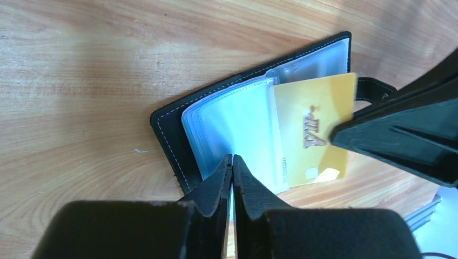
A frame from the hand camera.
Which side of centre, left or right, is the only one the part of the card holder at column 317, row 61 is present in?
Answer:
Right
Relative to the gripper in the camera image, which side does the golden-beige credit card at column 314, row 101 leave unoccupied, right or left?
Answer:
Left
